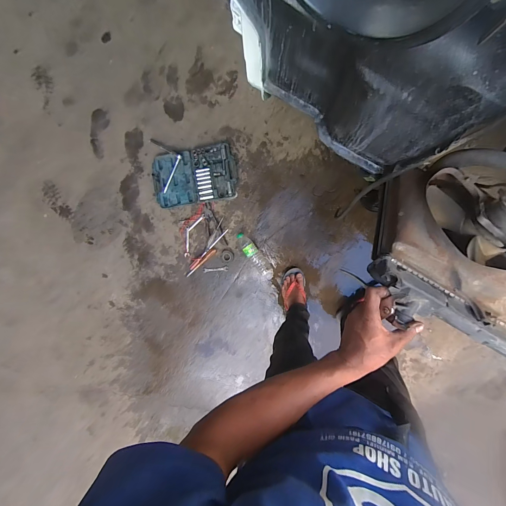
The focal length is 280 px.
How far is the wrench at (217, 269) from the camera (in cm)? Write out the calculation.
Edges: (202, 270), (228, 268)
Physical size parallel to the image plane ≈ 12.5 cm
Apparent size = sqrt((228 - 202)^2 + (270 - 268)^2) = 26 px
Distance = focal length * physical size / apparent size = 280 * 12.5 / 26 = 134.6 cm
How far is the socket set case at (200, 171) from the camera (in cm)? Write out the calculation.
Edges: (153, 182), (237, 168)
Physical size parallel to the image plane ≈ 39.5 cm
Apparent size = sqrt((237 - 153)^2 + (182 - 168)^2) = 85 px
Distance = focal length * physical size / apparent size = 280 * 39.5 / 85 = 130.1 cm
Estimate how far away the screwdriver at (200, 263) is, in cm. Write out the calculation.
Edges: (185, 275), (216, 249)
Physical size parallel to the image plane ≈ 19.3 cm
Apparent size = sqrt((216 - 185)^2 + (275 - 249)^2) = 40 px
Distance = focal length * physical size / apparent size = 280 * 19.3 / 40 = 135.1 cm
